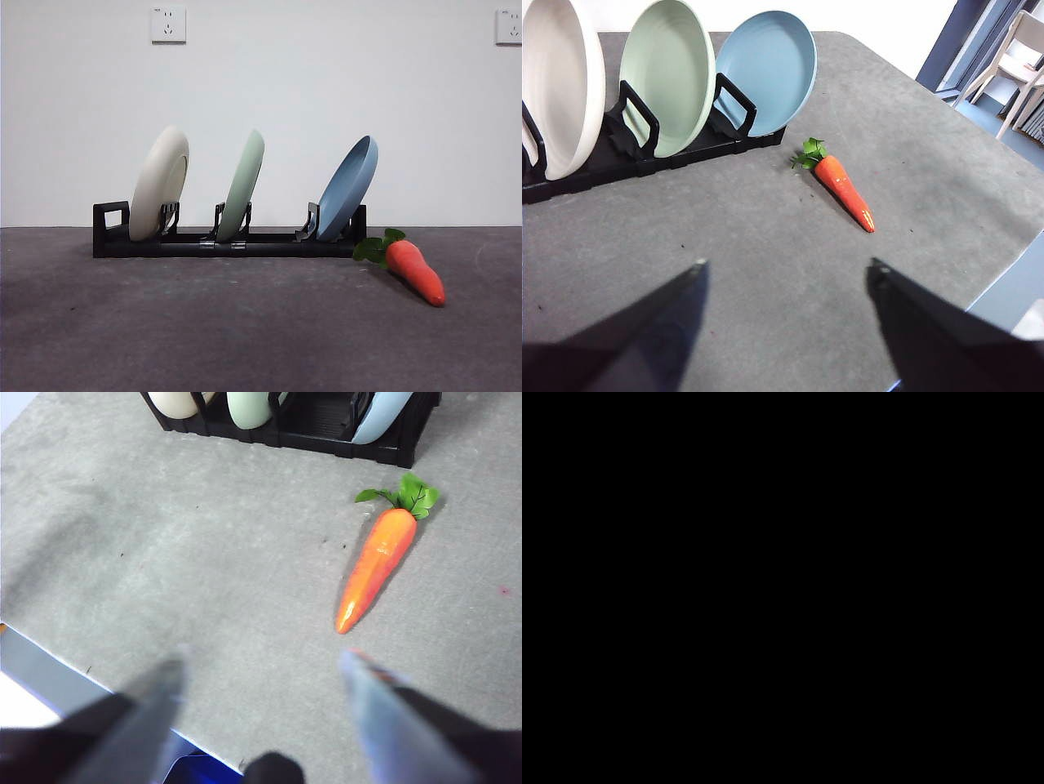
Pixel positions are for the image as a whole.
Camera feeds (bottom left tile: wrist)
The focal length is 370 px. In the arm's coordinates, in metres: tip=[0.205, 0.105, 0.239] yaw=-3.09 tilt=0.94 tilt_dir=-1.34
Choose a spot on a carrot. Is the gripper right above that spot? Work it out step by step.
Carrot: at (374, 568)
Going straight down, the gripper lands at: (327, 747)
Error right in the image: about 0.063 m
Error up in the image: about 0.157 m
Image right, in the arm's axes = (cos(yaw), sin(yaw)) = (cos(-3.09), sin(-3.09)) = (-0.999, -0.052)
Image up, in the arm's axes = (-sin(yaw), cos(yaw)) = (0.052, -0.999)
Move = error right * image right + error up * image up = 0.063 * (-0.999, -0.052) + 0.157 * (0.052, -0.999) = (-0.055, -0.160) m
New position = tip + move = (0.205, 0.105) + (-0.055, -0.160) = (0.150, -0.055) m
Distance to move = sqrt((-0.055)^2 + (-0.160)^2) = 0.169 m
Lined up (within 0.02 m)? 0.169 >= 0.02, so no
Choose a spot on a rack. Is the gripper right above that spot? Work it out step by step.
Rack: at (327, 428)
Going straight down, the gripper lands at: (327, 747)
Error right in the image: about 0.035 m
Error up in the image: about 0.387 m
Image right, in the arm's axes = (cos(yaw), sin(yaw)) = (cos(-3.09), sin(-3.09)) = (-0.999, -0.052)
Image up, in the arm's axes = (-sin(yaw), cos(yaw)) = (0.052, -0.999)
Move = error right * image right + error up * image up = 0.035 * (-0.999, -0.052) + 0.387 * (0.052, -0.999) = (-0.015, -0.388) m
New position = tip + move = (0.205, 0.105) + (-0.015, -0.388) = (0.190, -0.283) m
Distance to move = sqrt((-0.015)^2 + (-0.388)^2) = 0.388 m
Lined up (within 0.02 m)? 0.388 >= 0.02, so no
